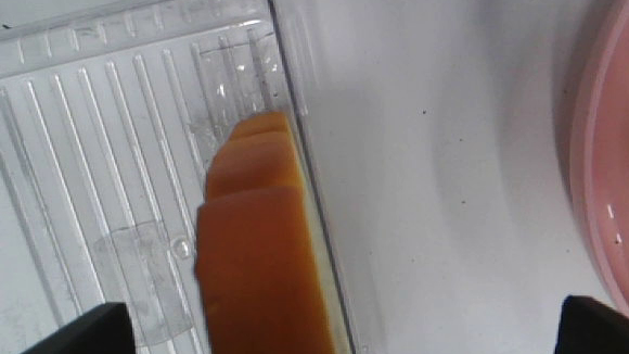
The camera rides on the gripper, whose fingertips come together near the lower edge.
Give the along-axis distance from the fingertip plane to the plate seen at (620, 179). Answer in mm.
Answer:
93
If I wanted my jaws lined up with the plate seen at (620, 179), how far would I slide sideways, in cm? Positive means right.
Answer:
10.7
